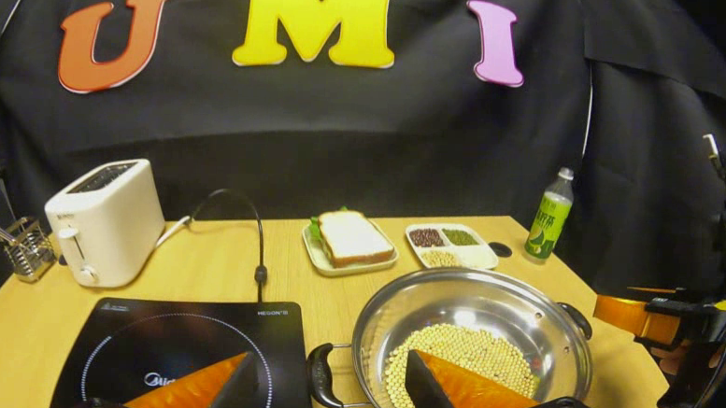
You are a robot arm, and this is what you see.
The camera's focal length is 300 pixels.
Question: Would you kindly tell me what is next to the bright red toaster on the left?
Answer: The toaster is actually white, and a small metal wire holder stands next to it.

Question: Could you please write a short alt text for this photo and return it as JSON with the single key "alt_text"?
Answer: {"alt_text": "A wooden table with kitchen items and food in front of a black cloth backdrop decorated with colourful letters."}

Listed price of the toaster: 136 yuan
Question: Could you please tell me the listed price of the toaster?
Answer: 136 yuan

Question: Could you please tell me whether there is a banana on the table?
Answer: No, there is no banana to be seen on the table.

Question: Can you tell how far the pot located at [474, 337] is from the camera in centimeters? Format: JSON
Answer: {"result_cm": 28.8}

